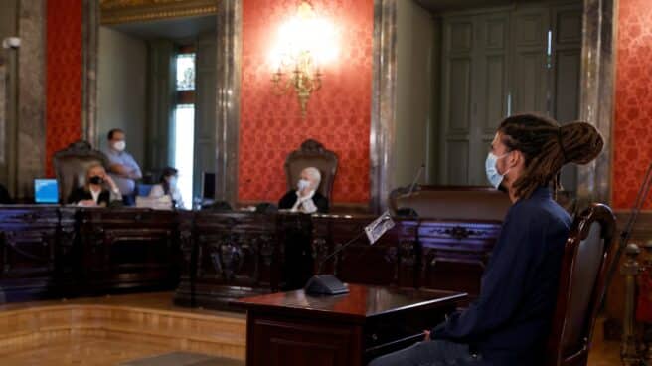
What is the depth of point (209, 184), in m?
8.281
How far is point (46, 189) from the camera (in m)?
8.484
